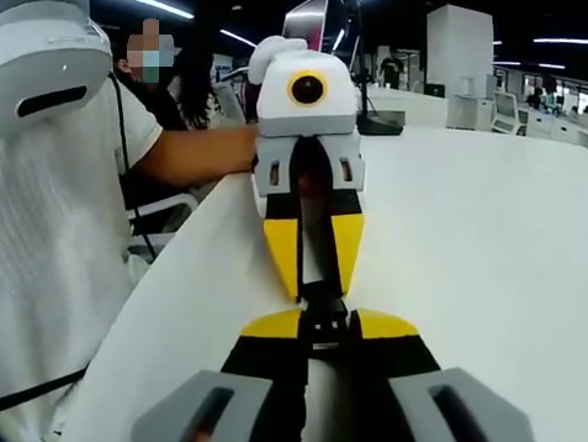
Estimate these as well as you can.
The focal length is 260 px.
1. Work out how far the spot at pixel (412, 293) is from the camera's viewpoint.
approximately 140 mm
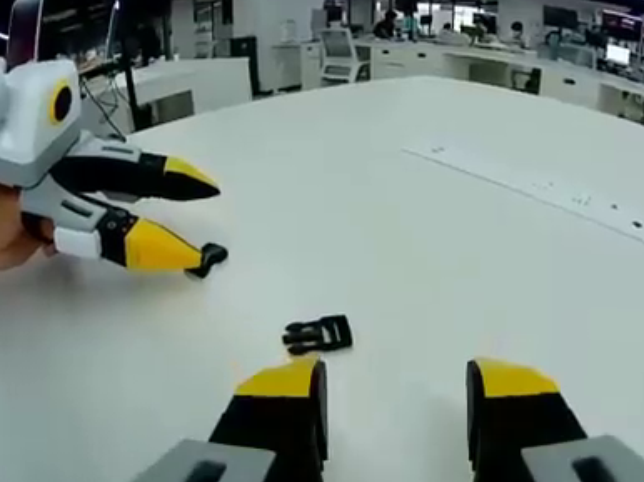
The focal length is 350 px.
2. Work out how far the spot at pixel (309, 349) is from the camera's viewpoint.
approximately 164 mm
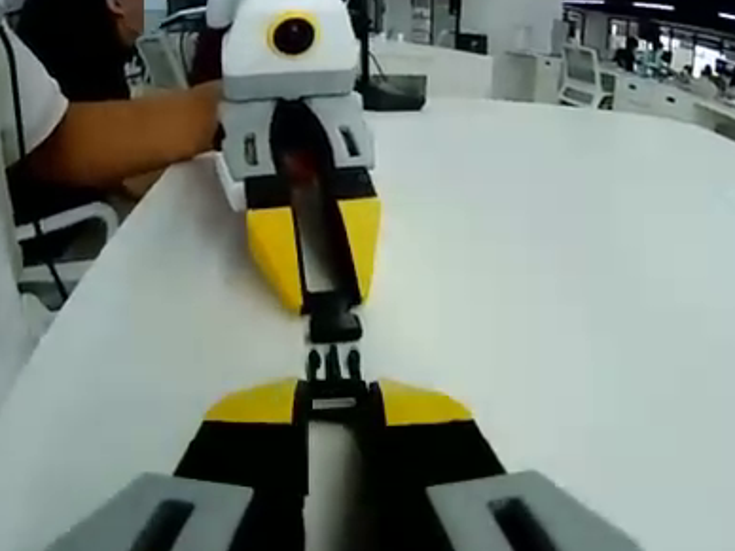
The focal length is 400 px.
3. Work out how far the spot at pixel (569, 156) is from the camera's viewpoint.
approximately 375 mm
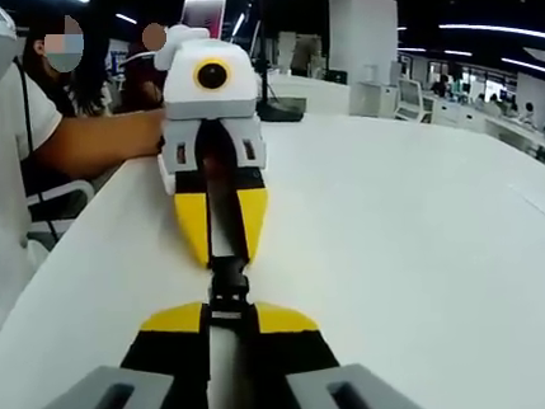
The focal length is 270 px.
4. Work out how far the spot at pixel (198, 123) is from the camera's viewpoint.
approximately 190 mm
